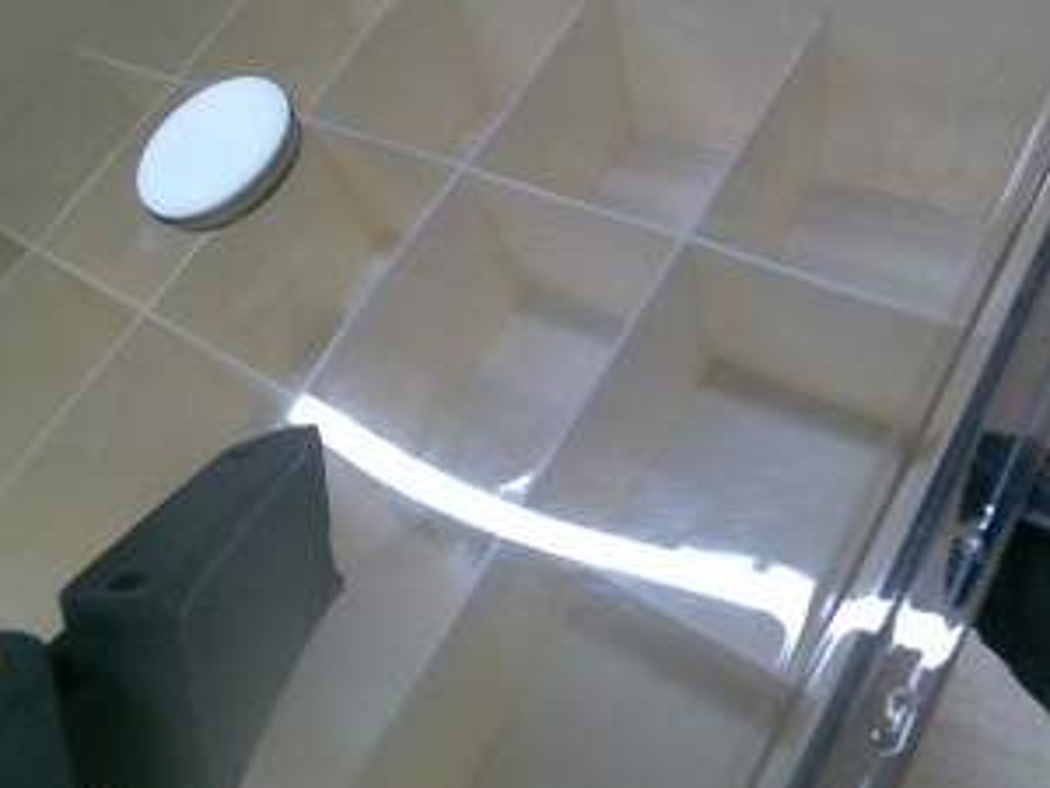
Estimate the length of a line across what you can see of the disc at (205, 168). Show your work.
Real size: about 3.5 cm
Edges: (158, 216), (286, 87)
Size in the image = sqrt((286 - 158)^2 + (216 - 87)^2) = 182 px
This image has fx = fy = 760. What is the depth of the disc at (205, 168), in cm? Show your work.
Distance from the camera = focal length * real size / size in the image = 760 * 3.5 / 182 = 14.6 cm
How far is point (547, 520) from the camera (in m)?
0.146
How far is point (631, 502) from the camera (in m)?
0.177
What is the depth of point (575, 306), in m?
0.200
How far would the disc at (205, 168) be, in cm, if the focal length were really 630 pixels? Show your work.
Distance from the camera = focal length * real size / size in the image = 630 * 3.5 / 182 = 12.1 cm
